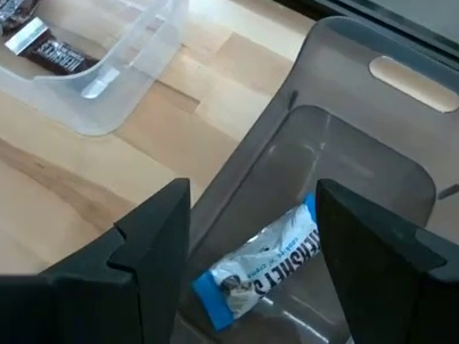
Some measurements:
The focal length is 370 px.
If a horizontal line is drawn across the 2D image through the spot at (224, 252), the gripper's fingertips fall above it.
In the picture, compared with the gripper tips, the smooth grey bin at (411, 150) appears higher.
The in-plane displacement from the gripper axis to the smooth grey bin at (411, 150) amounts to 11.9 cm right and 4.5 cm down.
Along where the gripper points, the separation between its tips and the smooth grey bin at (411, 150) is 14.5 cm.
